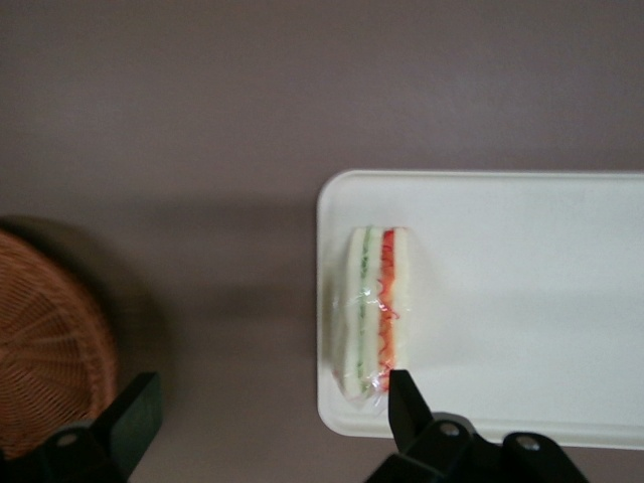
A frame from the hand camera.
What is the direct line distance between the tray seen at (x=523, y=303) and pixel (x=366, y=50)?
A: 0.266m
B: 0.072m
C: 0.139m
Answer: A
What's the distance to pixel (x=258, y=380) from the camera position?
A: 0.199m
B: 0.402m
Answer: B
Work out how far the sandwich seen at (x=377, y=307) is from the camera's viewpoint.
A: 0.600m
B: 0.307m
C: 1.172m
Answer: B
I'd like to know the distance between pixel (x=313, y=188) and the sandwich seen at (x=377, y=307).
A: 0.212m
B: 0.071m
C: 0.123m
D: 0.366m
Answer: C
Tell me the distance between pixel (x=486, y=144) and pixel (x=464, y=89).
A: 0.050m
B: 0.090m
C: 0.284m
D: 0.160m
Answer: A
